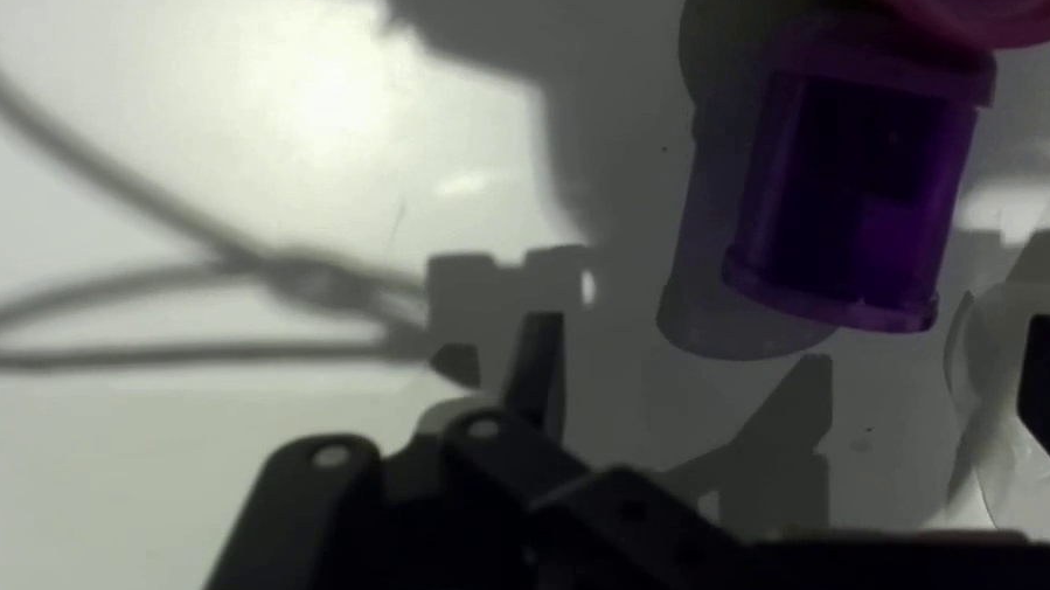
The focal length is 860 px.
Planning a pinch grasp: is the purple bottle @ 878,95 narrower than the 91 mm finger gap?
Yes
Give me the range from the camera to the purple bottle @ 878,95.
About 161 mm.
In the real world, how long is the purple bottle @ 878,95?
It comes to about 58 mm.
